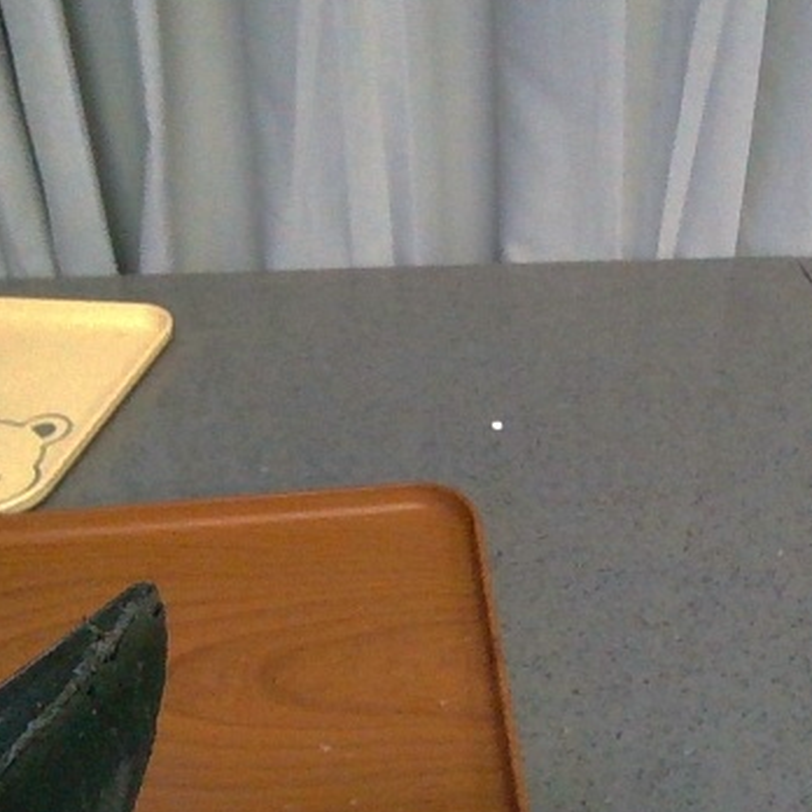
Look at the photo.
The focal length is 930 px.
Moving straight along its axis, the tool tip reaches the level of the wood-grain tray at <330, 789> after 15 cm.
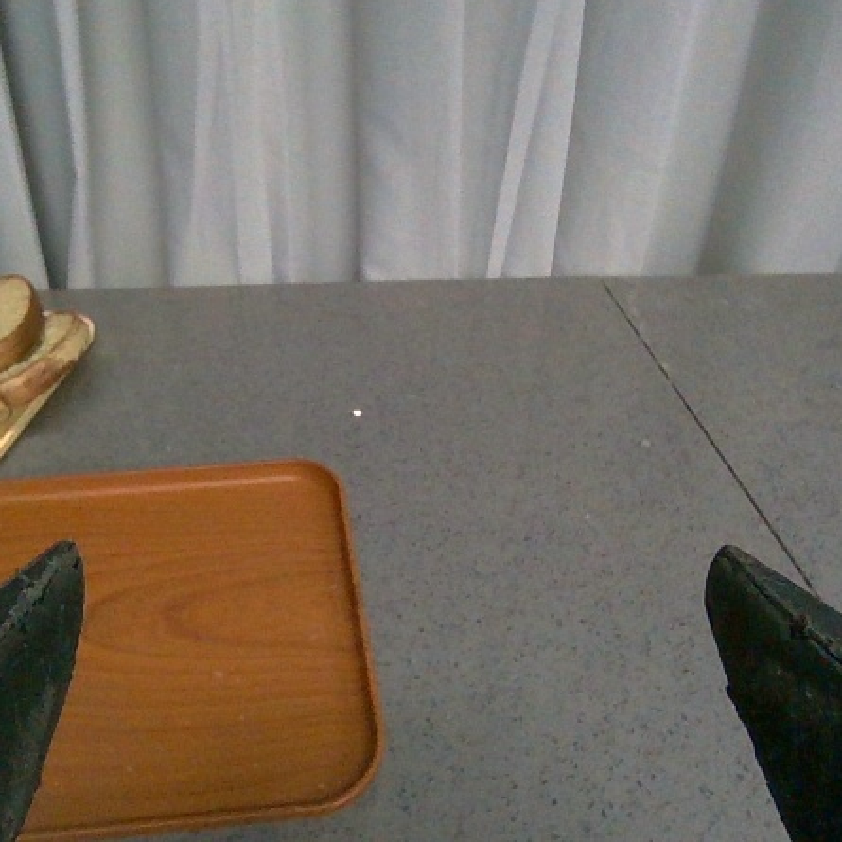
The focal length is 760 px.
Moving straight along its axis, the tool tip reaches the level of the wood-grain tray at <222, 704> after 15 cm.
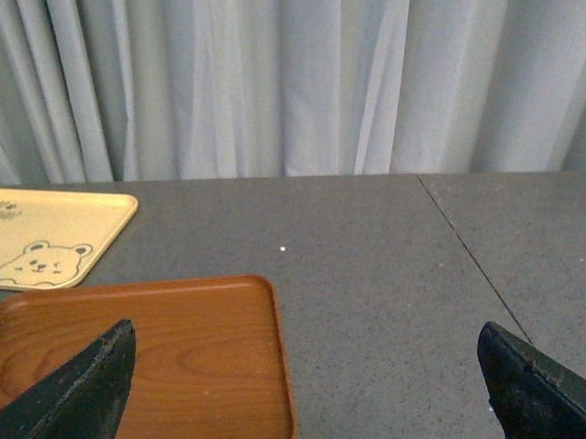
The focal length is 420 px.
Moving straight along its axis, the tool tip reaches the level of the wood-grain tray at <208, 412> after 15 cm.
